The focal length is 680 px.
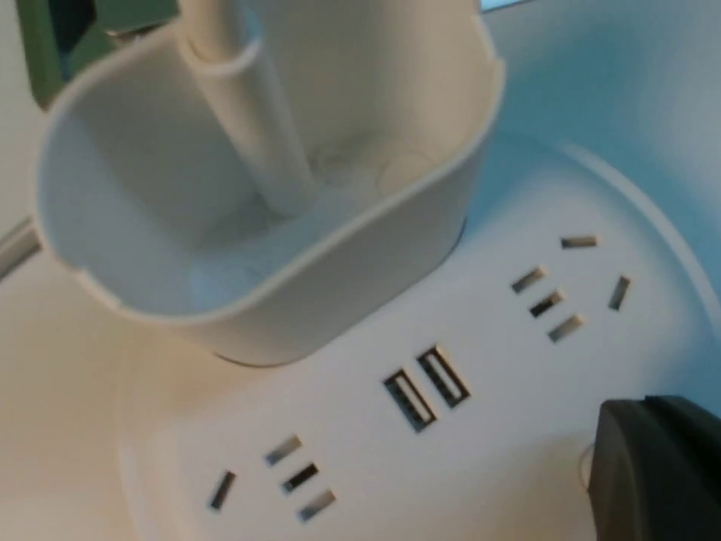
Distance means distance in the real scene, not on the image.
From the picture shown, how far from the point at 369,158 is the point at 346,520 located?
7.8cm

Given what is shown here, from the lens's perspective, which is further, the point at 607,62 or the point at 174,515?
the point at 607,62

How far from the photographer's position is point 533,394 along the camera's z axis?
136mm

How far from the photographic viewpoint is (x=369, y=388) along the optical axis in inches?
5.48

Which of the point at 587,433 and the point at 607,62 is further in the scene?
the point at 607,62

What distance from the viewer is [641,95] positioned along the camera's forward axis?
0.588 feet

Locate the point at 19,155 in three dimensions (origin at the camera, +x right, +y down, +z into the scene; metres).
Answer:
(-0.095, -0.032, 0.194)

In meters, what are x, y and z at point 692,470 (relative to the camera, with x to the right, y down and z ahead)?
(0.047, 0.028, 0.094)

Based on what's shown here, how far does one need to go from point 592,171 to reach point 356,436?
0.256 ft

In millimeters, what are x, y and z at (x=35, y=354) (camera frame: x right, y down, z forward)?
(-84, 22, 180)

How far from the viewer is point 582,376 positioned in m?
0.14

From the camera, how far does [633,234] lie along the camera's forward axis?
14.4 cm

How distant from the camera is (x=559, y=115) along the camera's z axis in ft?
0.59

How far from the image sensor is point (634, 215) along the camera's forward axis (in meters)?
0.15

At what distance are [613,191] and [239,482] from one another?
101 mm

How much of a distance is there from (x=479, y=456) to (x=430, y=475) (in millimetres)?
10

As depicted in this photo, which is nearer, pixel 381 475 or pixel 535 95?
pixel 381 475

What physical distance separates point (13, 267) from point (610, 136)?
0.533 feet

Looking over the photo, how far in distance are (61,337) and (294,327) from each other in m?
0.09

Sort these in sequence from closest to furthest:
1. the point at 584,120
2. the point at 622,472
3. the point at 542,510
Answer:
the point at 622,472 → the point at 542,510 → the point at 584,120

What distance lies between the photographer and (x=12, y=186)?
19.2cm

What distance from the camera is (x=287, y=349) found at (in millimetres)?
131

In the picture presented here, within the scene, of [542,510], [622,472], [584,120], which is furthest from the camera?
[584,120]
